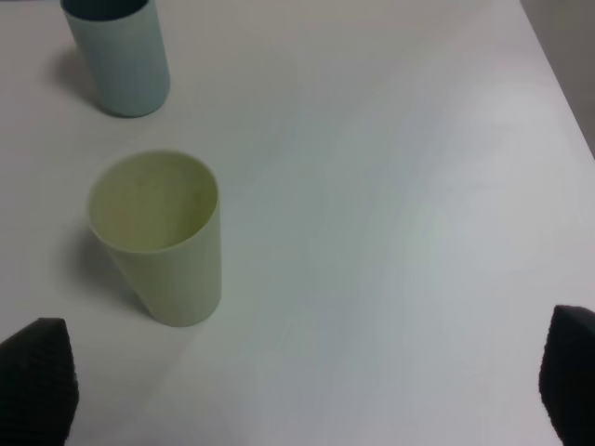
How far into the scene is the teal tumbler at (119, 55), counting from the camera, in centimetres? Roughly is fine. 45 centimetres
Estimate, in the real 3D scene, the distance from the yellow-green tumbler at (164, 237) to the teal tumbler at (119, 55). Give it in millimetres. 161 millimetres
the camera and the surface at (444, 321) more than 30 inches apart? no
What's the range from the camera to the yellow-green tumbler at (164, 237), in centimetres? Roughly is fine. 39 centimetres
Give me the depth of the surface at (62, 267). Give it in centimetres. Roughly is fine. 42 centimetres
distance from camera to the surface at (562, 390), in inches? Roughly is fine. 5 inches
